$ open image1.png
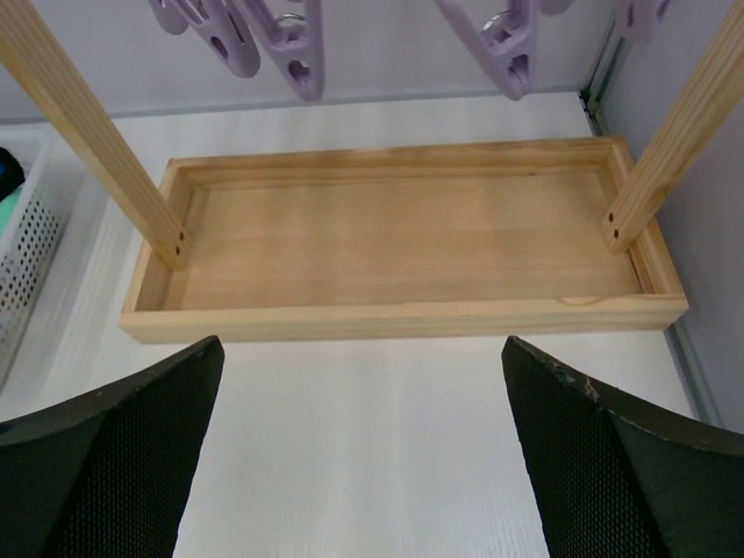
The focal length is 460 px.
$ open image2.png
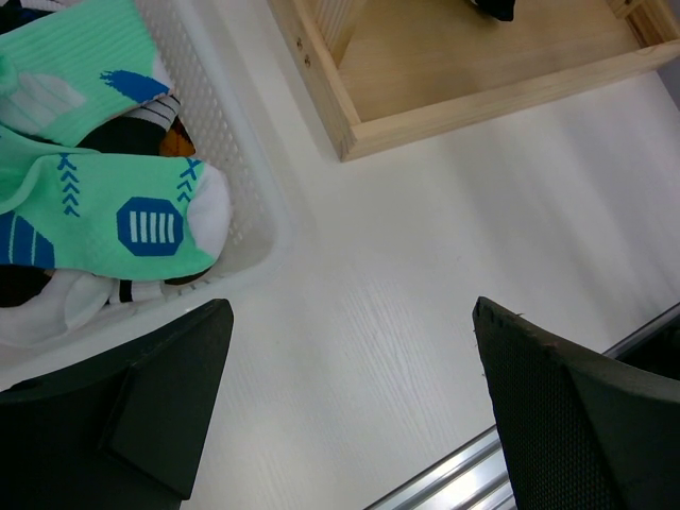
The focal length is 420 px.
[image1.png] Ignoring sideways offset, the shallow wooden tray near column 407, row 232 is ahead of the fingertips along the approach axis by 32.3 centimetres.
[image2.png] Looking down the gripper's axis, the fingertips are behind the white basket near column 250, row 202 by 15.8 centimetres.
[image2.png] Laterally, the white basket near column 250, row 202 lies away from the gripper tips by 7.7 centimetres left.
